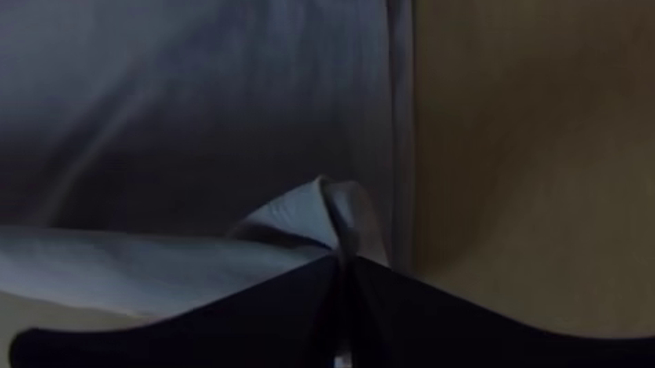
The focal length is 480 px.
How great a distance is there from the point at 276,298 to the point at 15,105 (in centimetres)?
23.0

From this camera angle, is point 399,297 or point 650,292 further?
point 650,292

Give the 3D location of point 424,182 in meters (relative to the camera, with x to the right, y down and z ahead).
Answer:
(0.040, 0.000, 0.195)

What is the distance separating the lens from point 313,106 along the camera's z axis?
199mm

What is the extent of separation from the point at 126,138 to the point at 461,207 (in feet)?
0.512

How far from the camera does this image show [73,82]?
8.48 inches

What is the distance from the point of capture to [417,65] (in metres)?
0.193

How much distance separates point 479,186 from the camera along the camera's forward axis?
0.629 feet

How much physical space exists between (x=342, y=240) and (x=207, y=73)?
0.392 ft

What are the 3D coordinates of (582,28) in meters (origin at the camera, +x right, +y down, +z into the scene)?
(0.114, -0.068, 0.182)

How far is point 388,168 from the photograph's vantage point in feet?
0.643

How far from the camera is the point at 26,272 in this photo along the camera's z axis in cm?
14.2

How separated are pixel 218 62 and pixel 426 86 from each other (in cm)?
9.2

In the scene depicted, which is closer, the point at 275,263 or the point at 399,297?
the point at 399,297

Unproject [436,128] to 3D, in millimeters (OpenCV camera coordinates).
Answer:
(45, -23, 193)

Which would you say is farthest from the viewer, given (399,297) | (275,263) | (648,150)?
(648,150)

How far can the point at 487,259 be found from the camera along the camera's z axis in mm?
192

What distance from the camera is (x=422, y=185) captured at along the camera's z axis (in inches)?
7.68

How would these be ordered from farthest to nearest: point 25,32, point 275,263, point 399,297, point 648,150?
1. point 25,32
2. point 648,150
3. point 275,263
4. point 399,297

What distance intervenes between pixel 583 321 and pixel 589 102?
0.099 meters

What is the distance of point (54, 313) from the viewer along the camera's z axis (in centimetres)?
20.9

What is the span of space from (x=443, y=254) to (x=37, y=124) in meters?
0.214

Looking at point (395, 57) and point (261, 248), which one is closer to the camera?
point (261, 248)
